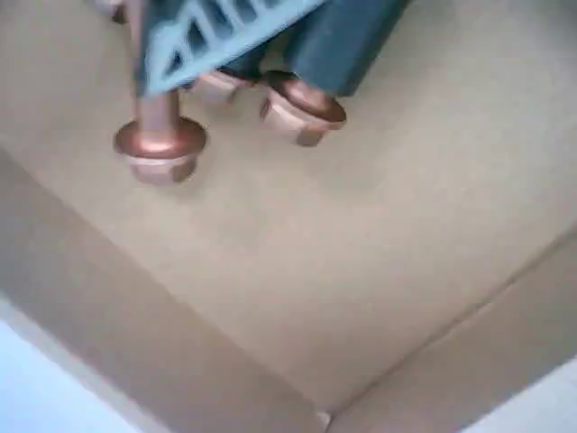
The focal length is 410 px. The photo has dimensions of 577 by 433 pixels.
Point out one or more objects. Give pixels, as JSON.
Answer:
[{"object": "dark sleeve", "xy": [348, 41]}, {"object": "box floor", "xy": [361, 225]}, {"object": "copper bolt", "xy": [160, 144]}]

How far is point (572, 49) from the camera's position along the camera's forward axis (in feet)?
0.393
